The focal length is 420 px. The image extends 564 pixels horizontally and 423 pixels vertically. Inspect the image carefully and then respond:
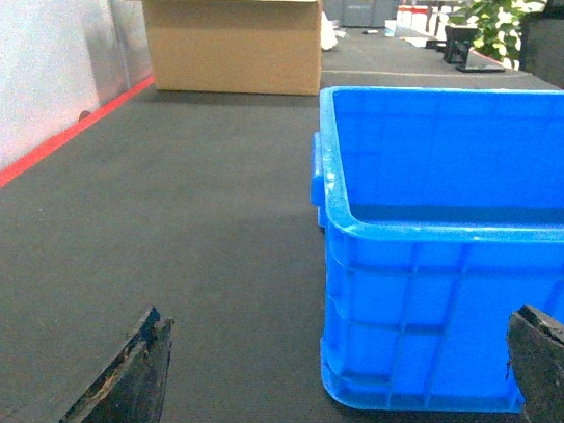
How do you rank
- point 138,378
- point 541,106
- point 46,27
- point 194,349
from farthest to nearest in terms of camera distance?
point 46,27
point 541,106
point 194,349
point 138,378

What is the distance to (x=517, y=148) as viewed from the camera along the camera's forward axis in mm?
523

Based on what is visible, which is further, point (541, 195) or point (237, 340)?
point (541, 195)

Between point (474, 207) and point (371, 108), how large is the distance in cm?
20.4

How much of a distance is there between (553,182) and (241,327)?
45.1cm

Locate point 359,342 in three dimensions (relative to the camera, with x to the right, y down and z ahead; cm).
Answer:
(5.4, 9.1, 28.4)

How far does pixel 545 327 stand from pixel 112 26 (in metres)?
1.273

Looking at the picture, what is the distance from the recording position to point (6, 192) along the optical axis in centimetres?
66.5

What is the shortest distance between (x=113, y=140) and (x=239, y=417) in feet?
2.244

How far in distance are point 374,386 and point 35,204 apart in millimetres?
556

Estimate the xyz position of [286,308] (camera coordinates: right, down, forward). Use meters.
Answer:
(0.004, 0.097, 0.417)

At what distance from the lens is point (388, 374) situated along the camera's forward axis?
29.6 cm

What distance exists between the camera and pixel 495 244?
0.229m

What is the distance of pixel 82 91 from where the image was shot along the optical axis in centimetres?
100.2

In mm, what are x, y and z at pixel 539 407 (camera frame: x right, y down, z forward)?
(56, 43, 86)

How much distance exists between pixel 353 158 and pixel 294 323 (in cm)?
24.1

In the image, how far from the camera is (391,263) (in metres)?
0.241

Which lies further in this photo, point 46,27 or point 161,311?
point 46,27

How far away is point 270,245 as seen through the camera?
517 mm

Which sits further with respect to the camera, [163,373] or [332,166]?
[332,166]

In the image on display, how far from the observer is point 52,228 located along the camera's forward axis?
570 millimetres

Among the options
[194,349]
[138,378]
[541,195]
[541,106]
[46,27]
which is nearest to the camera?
[138,378]

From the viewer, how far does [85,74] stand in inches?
40.01
